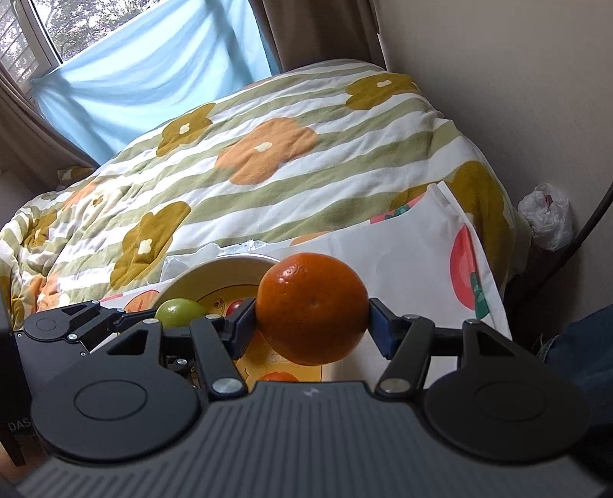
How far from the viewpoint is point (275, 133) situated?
2.594 ft

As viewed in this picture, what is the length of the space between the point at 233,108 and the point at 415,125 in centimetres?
67.4

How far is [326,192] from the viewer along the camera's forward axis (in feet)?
1.927

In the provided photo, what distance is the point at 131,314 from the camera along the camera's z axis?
0.682 ft

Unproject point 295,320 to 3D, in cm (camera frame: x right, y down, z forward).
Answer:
(-0.6, 3.6, 11.6)

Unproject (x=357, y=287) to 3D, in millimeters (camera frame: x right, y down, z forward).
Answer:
(22, 24, 126)

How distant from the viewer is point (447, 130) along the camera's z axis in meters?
0.567

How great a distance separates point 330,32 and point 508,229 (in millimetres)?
1157

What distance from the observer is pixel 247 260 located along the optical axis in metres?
0.256

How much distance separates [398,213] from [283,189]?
396mm

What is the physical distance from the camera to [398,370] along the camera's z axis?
0.209 ft

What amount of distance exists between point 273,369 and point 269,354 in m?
0.014

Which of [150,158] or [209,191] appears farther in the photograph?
[150,158]

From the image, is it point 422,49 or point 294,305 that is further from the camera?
point 422,49

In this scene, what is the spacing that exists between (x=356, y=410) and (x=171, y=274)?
470 mm

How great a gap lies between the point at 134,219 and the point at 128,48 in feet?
3.274

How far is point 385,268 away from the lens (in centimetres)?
25.1

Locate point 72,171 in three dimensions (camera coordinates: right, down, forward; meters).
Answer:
(-1.434, -0.385, 1.256)

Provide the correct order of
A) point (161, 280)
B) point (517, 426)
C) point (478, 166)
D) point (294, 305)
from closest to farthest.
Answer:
point (517, 426), point (294, 305), point (161, 280), point (478, 166)

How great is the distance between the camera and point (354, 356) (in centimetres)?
21.1

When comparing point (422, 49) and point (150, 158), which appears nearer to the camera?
point (422, 49)

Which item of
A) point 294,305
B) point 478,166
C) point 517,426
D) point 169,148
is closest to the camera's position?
point 517,426

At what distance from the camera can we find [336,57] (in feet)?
3.855
